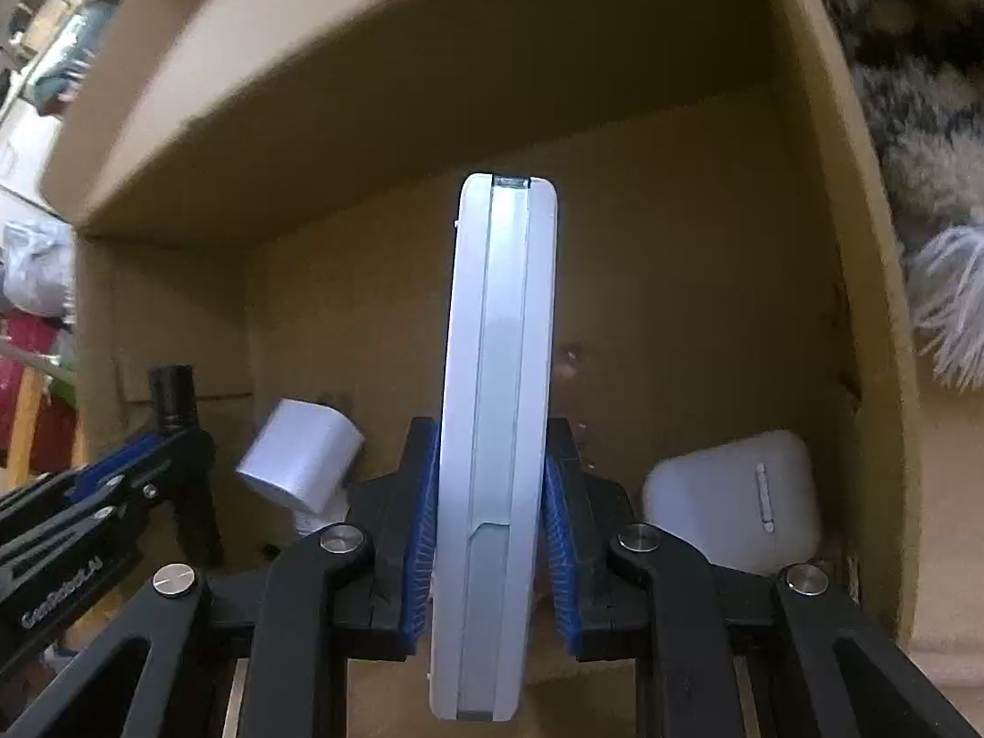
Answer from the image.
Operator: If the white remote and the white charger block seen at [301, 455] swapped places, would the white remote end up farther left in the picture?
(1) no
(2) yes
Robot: 2
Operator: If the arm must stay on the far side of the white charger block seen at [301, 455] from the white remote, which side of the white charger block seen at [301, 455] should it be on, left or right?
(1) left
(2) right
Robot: 1
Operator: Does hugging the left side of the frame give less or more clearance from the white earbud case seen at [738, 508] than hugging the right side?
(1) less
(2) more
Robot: 2
